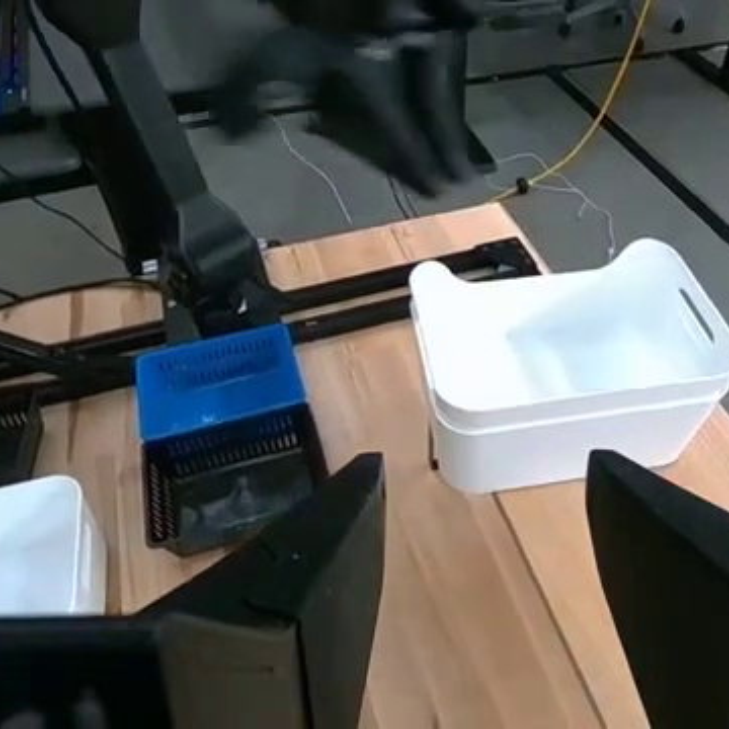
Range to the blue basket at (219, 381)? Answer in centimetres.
~67.5 cm
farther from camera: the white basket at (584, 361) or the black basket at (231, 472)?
the black basket
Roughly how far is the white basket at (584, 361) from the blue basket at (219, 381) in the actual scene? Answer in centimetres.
~36.7 cm
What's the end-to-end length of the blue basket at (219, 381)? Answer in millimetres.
~155 mm
